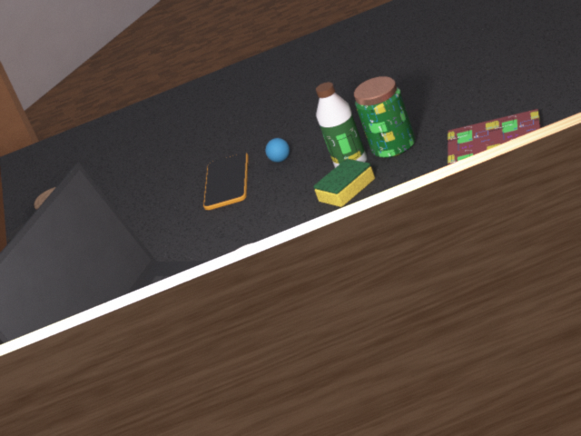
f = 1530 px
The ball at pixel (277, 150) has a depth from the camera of 271 cm.
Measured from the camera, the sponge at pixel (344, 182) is 254 cm away.
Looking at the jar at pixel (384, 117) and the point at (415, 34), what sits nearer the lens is the jar at pixel (384, 117).
